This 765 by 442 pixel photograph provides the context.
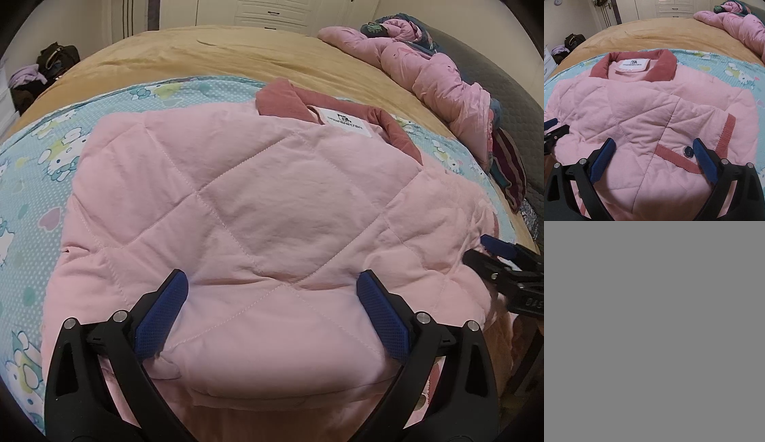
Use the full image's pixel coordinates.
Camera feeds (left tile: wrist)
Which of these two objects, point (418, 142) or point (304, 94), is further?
point (418, 142)

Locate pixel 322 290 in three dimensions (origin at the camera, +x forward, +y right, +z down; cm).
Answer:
(10.2, 2.6, 3.8)

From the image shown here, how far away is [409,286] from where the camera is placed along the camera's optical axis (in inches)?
3.89

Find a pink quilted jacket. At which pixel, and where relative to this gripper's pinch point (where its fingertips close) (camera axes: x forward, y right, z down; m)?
[257, 211], offset (-0.022, -0.007, -0.038)

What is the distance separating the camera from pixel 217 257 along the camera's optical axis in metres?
0.10

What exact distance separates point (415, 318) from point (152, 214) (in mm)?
138

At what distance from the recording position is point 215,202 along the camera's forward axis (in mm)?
110

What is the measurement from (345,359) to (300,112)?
0.686 ft

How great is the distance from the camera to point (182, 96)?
24.8 centimetres

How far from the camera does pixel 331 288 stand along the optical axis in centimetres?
10.3

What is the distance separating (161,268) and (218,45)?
0.70 meters

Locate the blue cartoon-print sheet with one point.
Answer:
(37, 190)

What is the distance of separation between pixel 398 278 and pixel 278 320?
0.07m

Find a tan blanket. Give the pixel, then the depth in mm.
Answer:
(237, 57), 396 mm

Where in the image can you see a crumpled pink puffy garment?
(435,74)

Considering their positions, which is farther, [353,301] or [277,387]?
[353,301]

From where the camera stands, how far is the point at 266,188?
11.3cm

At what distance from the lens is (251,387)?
0.06m

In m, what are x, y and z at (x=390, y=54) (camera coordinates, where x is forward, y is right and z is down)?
(0.702, 0.610, -0.835)

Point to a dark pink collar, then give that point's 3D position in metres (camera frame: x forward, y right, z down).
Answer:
(292, 99), at (0.203, 0.022, -0.129)

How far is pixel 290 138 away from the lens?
0.13m

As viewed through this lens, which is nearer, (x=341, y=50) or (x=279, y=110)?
(x=279, y=110)
